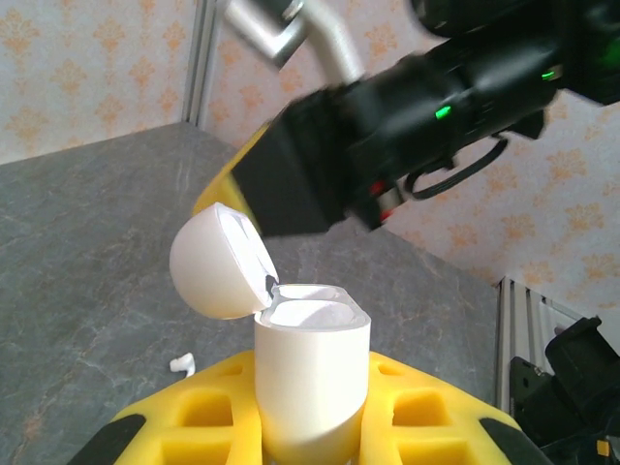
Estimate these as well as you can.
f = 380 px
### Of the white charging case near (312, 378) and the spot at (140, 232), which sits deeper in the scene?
The spot at (140, 232).

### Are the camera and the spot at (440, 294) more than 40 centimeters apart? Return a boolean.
True

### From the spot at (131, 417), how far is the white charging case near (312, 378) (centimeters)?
About 3.0 centimeters.

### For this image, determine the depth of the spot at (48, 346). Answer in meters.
About 0.342 meters.

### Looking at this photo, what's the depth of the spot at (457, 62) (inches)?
About 7.3 inches.

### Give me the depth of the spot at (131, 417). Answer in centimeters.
About 6.1 centimeters.

